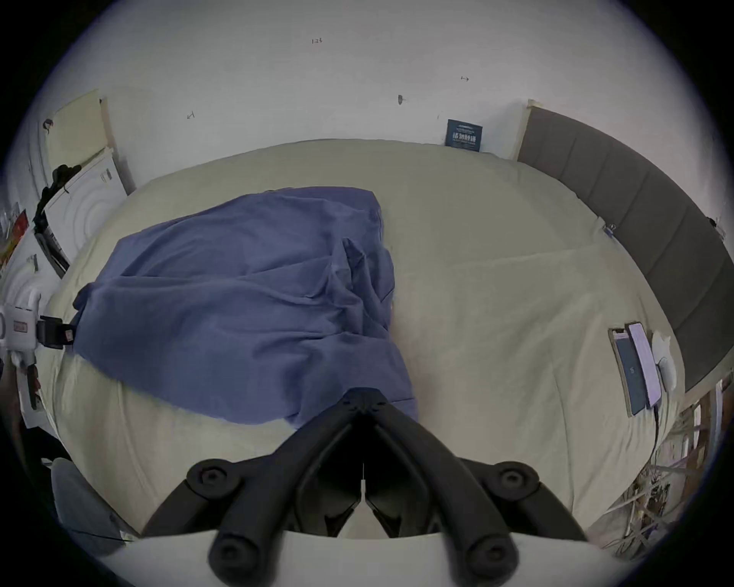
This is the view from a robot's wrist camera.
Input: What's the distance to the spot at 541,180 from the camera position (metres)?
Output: 0.511 m from the camera.
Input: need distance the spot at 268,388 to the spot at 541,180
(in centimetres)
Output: Around 88.2 cm, point to point.
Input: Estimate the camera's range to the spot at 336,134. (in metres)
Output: The spot at 336,134 sits about 0.770 m away.
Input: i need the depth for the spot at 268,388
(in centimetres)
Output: It's about 14.8 cm away.
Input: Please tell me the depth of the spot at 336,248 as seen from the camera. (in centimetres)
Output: I'd say 22.5 cm.
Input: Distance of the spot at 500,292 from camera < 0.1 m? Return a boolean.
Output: False
